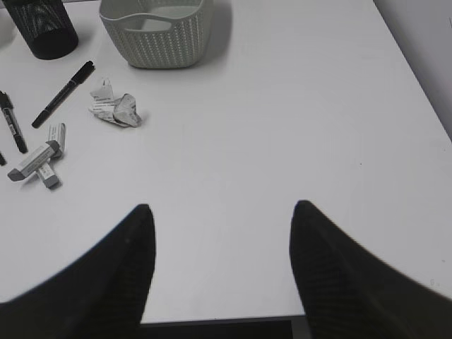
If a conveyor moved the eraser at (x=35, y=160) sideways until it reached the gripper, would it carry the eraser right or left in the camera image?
Right.
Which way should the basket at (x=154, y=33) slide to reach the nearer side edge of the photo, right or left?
Left.
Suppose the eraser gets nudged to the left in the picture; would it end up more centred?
No.
